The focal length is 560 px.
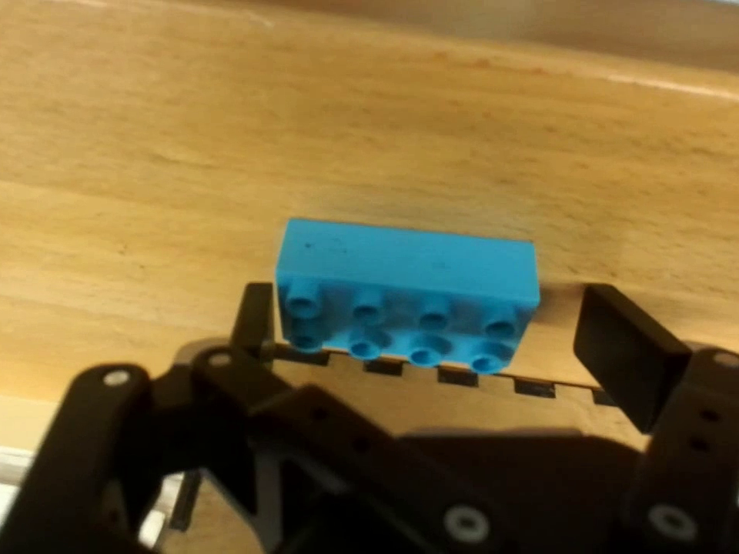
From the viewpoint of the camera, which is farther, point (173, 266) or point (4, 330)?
point (4, 330)

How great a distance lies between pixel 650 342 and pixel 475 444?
0.199ft

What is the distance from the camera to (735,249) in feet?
0.47

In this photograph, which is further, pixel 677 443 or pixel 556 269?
pixel 556 269

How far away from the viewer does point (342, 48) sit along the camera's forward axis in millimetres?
112

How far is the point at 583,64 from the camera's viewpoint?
112mm

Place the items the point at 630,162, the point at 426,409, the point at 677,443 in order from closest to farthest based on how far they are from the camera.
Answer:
the point at 677,443, the point at 630,162, the point at 426,409

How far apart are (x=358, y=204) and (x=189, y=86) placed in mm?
48

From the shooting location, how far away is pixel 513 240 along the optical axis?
0.484 ft

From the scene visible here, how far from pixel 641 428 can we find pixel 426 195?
0.07m

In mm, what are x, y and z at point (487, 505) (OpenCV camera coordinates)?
(14, 28, 71)

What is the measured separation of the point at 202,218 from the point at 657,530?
0.12 m

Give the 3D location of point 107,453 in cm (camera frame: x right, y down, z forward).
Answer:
(-4.0, 2.7, 8.4)

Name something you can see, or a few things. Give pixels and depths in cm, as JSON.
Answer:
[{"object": "block", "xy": [410, 266], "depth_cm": 14.0}]

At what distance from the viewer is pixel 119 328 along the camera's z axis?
20.1 cm

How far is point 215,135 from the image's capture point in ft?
0.43

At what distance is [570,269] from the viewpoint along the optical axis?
6.06 inches

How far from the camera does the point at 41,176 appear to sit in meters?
0.15
